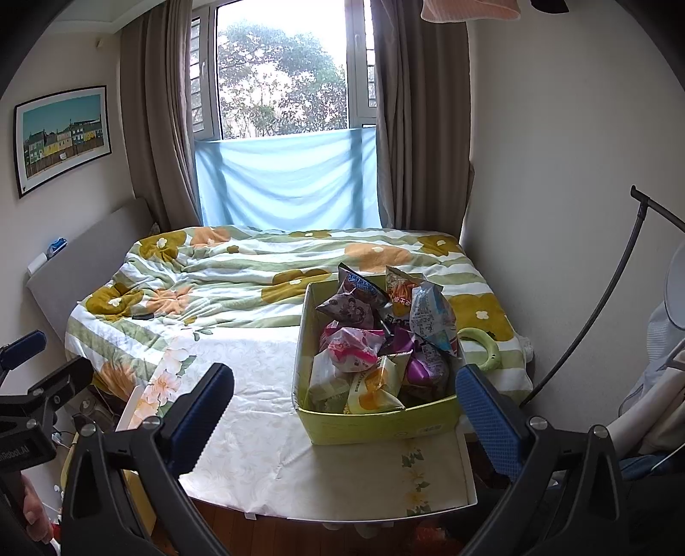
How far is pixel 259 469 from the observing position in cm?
34.2

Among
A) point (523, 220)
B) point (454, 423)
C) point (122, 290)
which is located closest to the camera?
point (454, 423)

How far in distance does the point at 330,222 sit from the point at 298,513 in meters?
1.679

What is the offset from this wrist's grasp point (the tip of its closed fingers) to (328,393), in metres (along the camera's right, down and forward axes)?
(-0.026, 0.121, 0.255)

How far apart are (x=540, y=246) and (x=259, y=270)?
1.203 metres

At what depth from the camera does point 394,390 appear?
33.6 centimetres

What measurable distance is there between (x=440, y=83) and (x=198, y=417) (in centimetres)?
165.1

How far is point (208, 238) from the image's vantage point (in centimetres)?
138.5

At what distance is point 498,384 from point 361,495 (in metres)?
0.547

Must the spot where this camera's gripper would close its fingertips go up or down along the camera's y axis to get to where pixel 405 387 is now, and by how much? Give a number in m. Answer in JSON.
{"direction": "down", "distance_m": 0.106}

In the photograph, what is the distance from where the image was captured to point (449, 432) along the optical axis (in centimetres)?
37.6

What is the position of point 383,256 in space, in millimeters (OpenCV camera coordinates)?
(182, -159, 1179)

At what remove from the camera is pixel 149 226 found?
1.415 m

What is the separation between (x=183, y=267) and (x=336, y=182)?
1.072m

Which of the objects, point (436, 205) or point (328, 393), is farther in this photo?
point (436, 205)

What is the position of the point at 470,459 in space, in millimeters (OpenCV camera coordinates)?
(213, 282, 337)

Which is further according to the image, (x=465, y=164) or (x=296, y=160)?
(x=296, y=160)

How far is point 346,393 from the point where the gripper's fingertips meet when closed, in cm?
29.1

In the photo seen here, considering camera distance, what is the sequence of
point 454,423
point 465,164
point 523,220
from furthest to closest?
point 465,164 > point 523,220 > point 454,423

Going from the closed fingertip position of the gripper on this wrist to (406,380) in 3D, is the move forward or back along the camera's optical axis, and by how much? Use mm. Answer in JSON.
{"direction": "forward", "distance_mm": 234}

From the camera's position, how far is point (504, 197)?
39.49 inches

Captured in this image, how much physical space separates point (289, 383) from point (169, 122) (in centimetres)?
164.1

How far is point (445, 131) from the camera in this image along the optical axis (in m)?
1.206

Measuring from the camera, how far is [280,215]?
67.78 inches

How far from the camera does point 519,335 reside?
93.0 cm

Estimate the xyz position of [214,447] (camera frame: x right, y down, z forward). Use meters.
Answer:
(-0.231, 0.279, 0.367)
